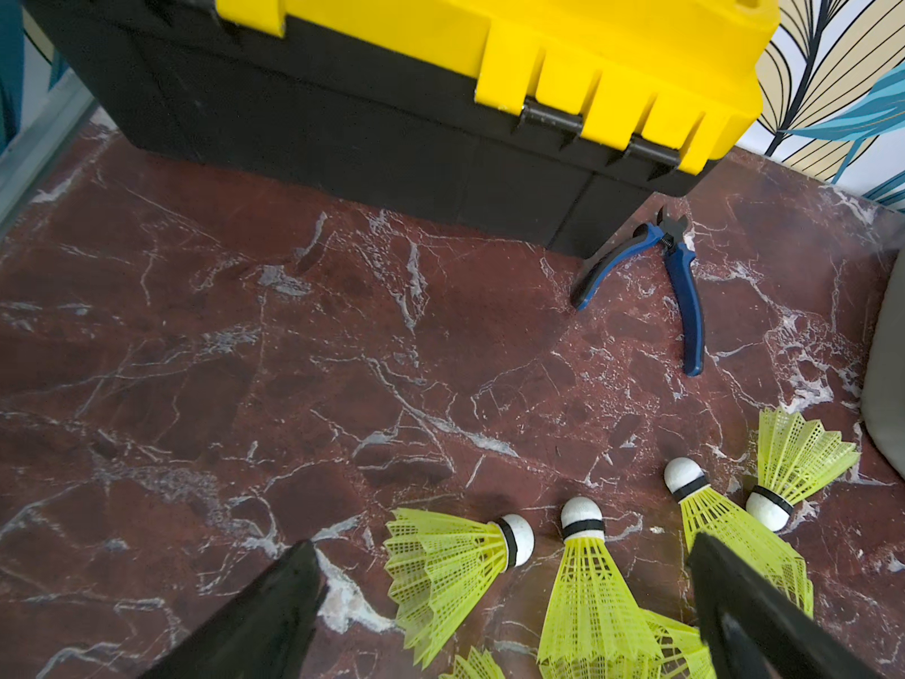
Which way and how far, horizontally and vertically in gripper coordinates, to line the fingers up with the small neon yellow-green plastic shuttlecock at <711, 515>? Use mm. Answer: right: 135 mm / down: 121 mm
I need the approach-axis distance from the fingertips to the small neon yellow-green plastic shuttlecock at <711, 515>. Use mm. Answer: about 110 mm
